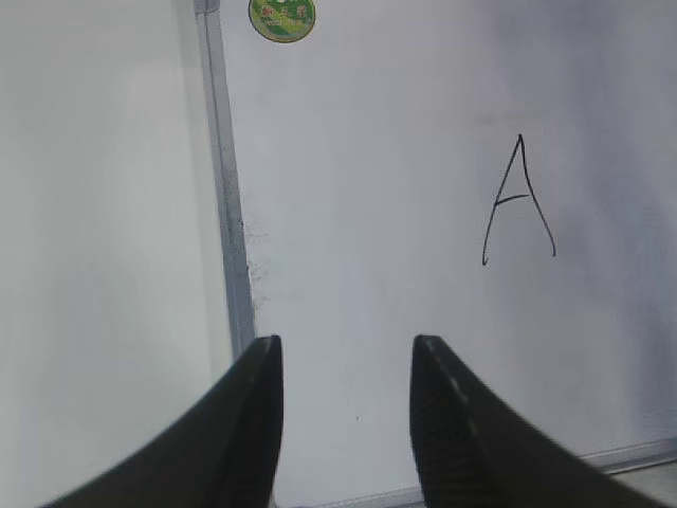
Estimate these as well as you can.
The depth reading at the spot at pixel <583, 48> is 0.46 m.
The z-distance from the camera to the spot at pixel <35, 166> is 0.38 m.
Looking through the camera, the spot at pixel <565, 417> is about 0.40 m away.
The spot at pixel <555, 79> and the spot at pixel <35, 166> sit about 0.42 m from each other.
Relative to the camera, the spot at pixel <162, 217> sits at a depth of 0.39 m.
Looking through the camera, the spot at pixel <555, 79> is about 0.45 m away.
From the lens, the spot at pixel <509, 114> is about 0.44 m away.
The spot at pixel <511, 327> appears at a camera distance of 0.41 m.
